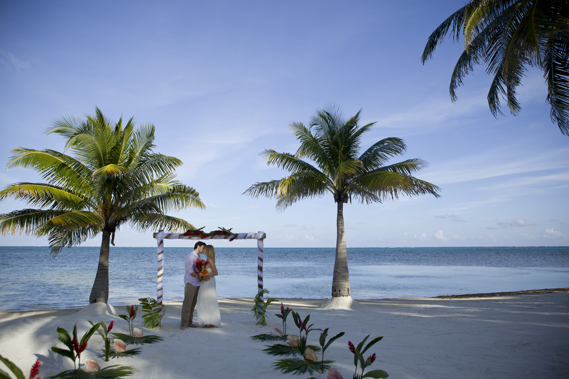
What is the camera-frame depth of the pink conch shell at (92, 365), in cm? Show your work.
Edges: (82, 367), (100, 367)
True size across the view ≈ 22.8 cm
Apparent size = 100 - 82 = 18 px
Focal length ≈ 310 px
Depth = focal length * true size / apparent size = 310 * 22.8 / 18 = 392.7 cm
